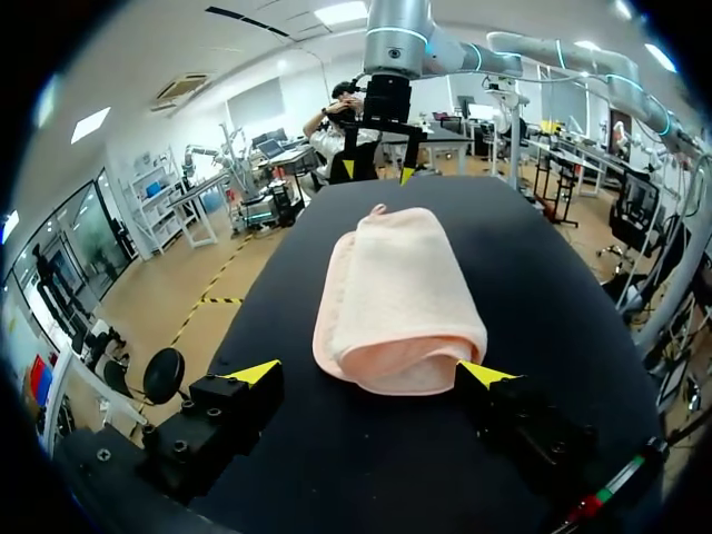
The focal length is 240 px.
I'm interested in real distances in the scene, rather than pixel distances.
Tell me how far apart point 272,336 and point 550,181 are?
3783 millimetres

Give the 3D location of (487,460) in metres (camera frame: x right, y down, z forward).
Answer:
(0.121, 0.183, 0.156)

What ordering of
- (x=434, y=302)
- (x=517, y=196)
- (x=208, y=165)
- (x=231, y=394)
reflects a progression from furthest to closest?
(x=208, y=165)
(x=517, y=196)
(x=434, y=302)
(x=231, y=394)

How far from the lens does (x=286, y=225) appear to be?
2388 millimetres

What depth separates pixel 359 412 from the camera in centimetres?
22.7

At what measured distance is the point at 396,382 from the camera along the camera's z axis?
231mm

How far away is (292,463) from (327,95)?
4.669 m

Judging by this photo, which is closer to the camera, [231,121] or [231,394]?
[231,394]

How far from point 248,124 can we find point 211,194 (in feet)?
5.216

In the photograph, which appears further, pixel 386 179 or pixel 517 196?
pixel 386 179

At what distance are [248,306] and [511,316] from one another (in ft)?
1.419

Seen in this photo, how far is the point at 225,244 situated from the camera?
7.743ft

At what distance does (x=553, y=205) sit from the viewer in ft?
6.211

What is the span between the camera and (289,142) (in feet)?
11.615

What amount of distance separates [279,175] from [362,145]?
2.129 metres

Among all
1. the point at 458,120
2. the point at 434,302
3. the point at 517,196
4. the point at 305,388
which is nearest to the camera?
the point at 305,388

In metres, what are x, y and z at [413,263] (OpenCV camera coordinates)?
(0.074, -0.020, 0.360)

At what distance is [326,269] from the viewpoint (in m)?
0.436

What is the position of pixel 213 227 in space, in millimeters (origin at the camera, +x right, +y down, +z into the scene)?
(-2238, -709, 2890)

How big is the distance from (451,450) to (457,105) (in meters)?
4.714

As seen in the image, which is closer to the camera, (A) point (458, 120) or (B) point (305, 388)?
(B) point (305, 388)

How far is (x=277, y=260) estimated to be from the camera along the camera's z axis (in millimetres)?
491

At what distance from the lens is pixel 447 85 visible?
9.740 feet
